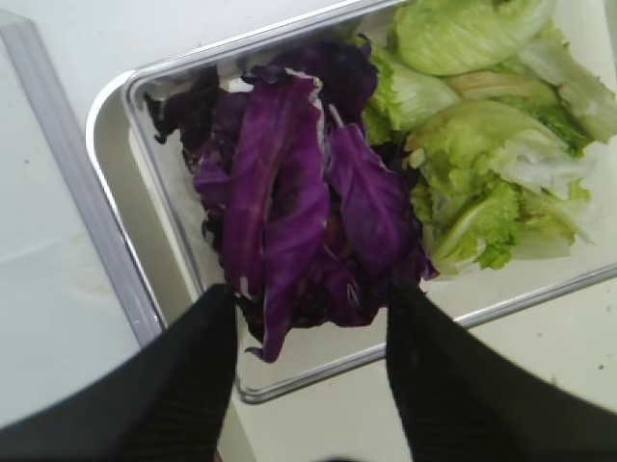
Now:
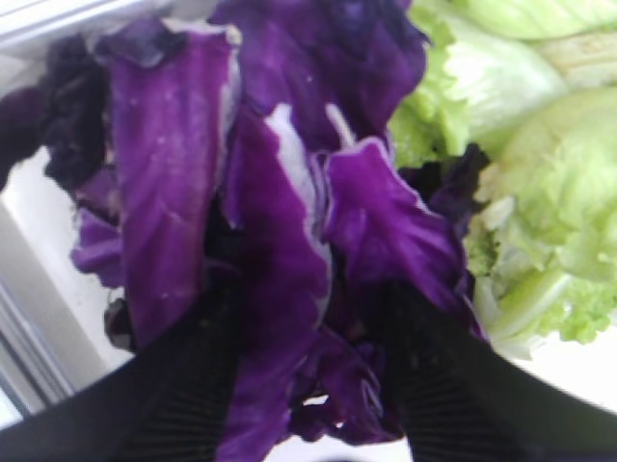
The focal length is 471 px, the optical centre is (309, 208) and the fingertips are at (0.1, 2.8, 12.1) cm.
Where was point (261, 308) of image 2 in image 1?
[291, 223]
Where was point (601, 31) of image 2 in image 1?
[481, 71]
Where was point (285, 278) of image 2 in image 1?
[305, 205]
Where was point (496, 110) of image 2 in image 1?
[422, 113]
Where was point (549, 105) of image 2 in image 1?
[449, 108]
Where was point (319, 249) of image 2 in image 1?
[324, 186]
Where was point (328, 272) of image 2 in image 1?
[327, 202]
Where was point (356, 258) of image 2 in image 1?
[346, 200]
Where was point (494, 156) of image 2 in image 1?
[414, 130]
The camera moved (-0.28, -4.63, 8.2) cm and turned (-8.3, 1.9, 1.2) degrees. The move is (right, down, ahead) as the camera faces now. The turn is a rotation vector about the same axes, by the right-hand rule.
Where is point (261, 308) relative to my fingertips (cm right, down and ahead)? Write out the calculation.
Match in image 1: (291, 223)
Lens distortion: small
Without the rotation = (291, 223) rotated by (8.3, -1.9, -1.2) degrees = (275, 155)
Parallax in y = 155 - 308 = -153 px
Pixels from centre = 155 - 208 = -53 px
Depth = (focal length × move down - pixels from centre × move ahead) / parallax = (471 × (-4.63) - (-53) × 8.2) / (-153) = (-2180.73 - (-434.6)) / (-153) = -1746.13 / (-153) = 11.4 cm
Right of the camera = (x - centre x) × depth / focal length = (261 - 309) × 11.4 / 471 = -1.2 cm
Down from the camera = (y - centre y) × depth / focal length = (308 - 208) × 11.4 / 471 = 2.4 cm
From the fingertips = (right, down, depth) - fingertips = (-1.2, 2.4, 11.4) - (0.1, 2.8, 12.1) = (-1.3, -0.4, -0.7) cm
Between the fingers? yes
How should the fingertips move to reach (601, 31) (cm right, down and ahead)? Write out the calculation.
Match in image 1: (481, 71)
Lens distortion: small
Without the rotation = (481, 71) rotated by (8.3, -1.9, -1.2) degrees = (469, -8)
Parallax in x = 469 - 601 = -132 px
Pixels from centre = 469 - 309 = 160 px
Depth = (focal length × move right - pixels from centre × move ahead) / parallax = (471 × (-0.28) - 160 × 8.2) / (-132) = (-131.88 - 1312) / (-132) = -1443.88 / (-132) = 10.9 cm
Right of the camera = (x - centre x) × depth / focal length = (601 - 309) × 10.9 / 471 = 6.8 cm
Down from the camera = (y - centre y) × depth / focal length = (31 - 208) × 10.9 / 471 = -4.1 cm
From the fingertips = (right, down, depth) - fingertips = (6.8, -4.1, 10.9) - (0.1, 2.8, 12.1) = (6.7, -6.9, -1.2) cm
Between the fingers? no
